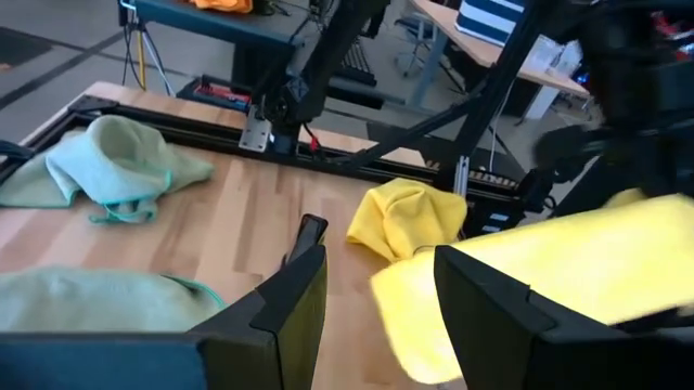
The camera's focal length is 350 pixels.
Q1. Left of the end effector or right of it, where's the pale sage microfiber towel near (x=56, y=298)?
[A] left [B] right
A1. [A]

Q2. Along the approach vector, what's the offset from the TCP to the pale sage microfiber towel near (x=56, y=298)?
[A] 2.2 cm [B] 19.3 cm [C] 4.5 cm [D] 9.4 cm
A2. [B]

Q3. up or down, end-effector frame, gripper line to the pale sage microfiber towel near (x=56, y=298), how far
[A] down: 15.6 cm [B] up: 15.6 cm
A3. [A]

